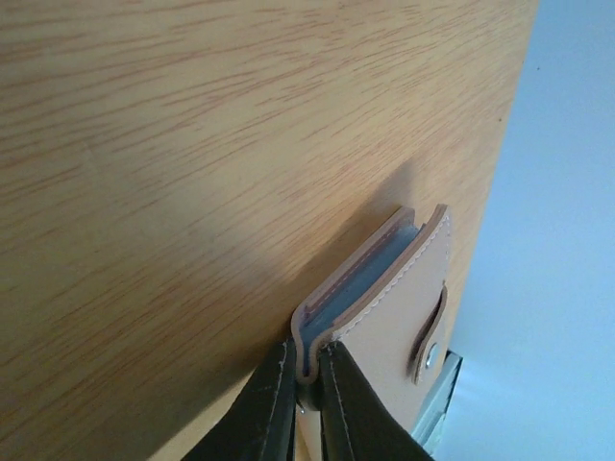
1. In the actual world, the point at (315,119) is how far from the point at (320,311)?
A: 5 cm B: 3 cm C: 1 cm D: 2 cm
A: 5 cm
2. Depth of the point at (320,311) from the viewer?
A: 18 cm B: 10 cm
B: 10 cm
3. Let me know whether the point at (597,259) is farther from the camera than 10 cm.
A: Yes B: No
A: Yes
